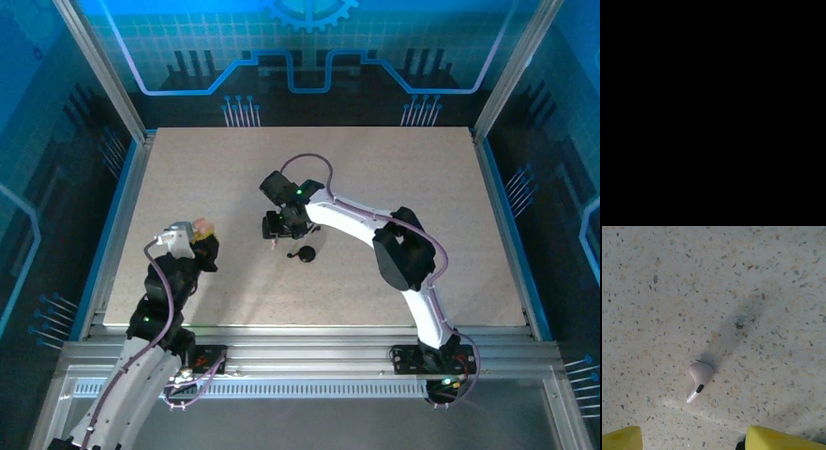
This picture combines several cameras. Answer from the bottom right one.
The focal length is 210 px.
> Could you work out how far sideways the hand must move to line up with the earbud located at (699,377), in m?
right 0.005 m
